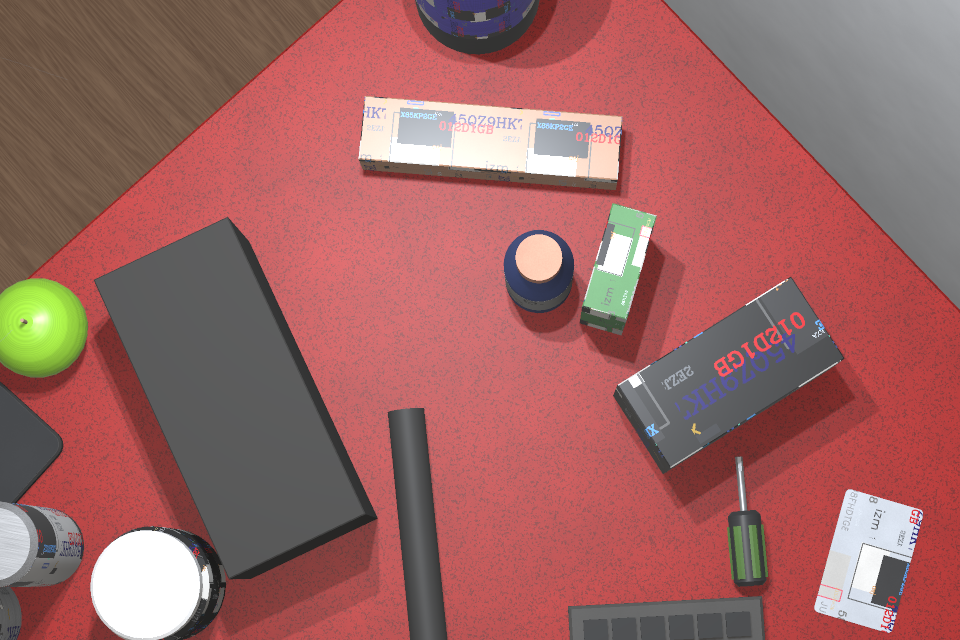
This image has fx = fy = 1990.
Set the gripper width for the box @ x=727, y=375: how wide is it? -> Approximately 0.06 meters.
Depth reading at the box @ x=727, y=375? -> Approximately 1.29 meters.
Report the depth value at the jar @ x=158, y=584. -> Approximately 1.27 meters.
